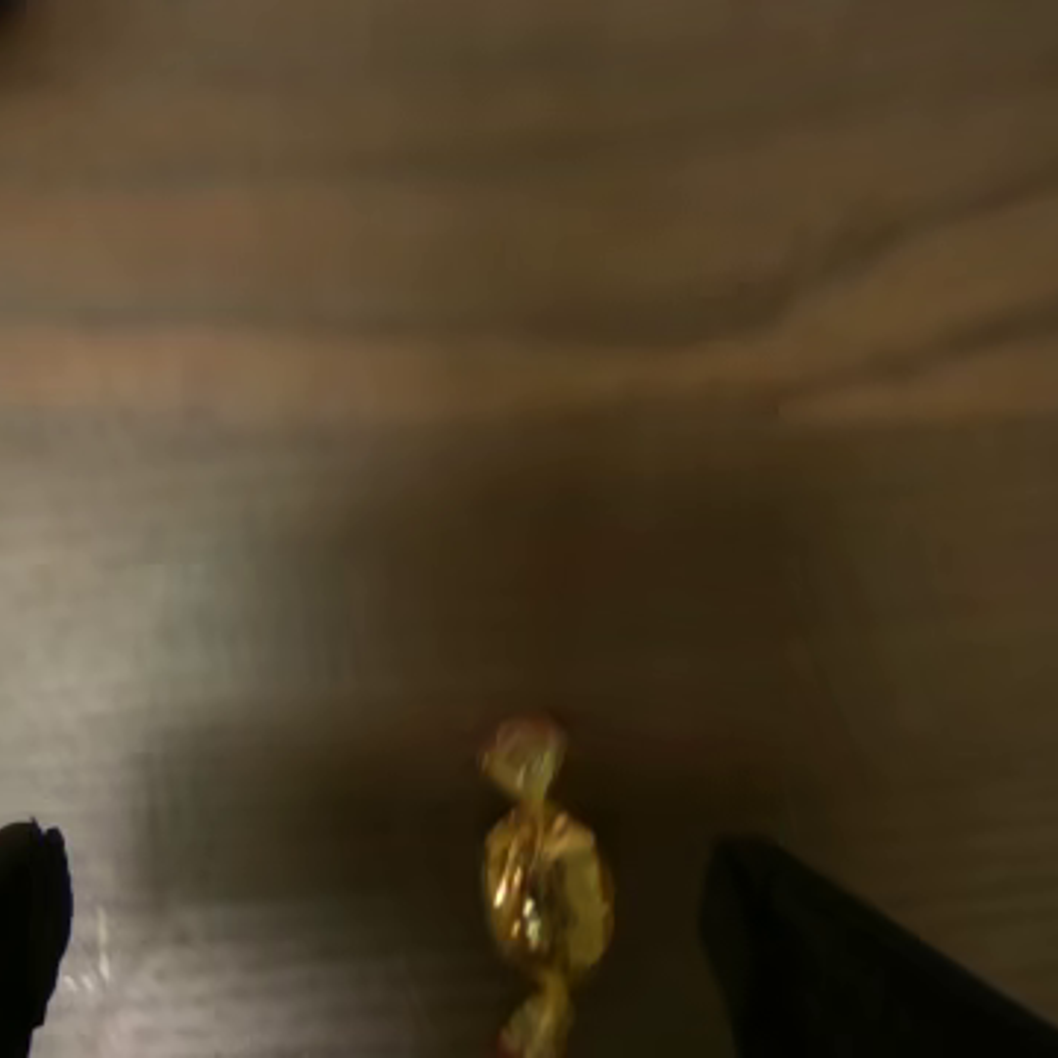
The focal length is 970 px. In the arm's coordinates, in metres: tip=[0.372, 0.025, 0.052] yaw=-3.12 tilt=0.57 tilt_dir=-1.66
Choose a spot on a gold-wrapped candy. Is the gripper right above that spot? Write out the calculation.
Gold-wrapped candy: at (542, 868)
Going straight down, the gripper lands at: (373, 742)
Error right in the image ~ 0.028 m
Error up in the image ~ -0.019 m
Image right, in the arm's axes = (cos(yaw), sin(yaw)) = (cos(-3.12), sin(-3.12)) = (-1.000, -0.022)
Image up, in the arm's axes = (-sin(yaw), cos(yaw)) = (0.022, -1.000)
Move = error right * image right + error up * image up = 0.028 * (-1.000, -0.022) + (-0.019) * (0.022, -1.000) = (-0.028, 0.018) m
Goal = tip + move = (0.372, 0.025) + (-0.028, 0.018) = (0.344, 0.043) m
Distance to move = sqrt((-0.028)**2 + 0.018**2) = 0.033 m
Lined up (within 0.02 m)? 0.033 >= 0.02, so no
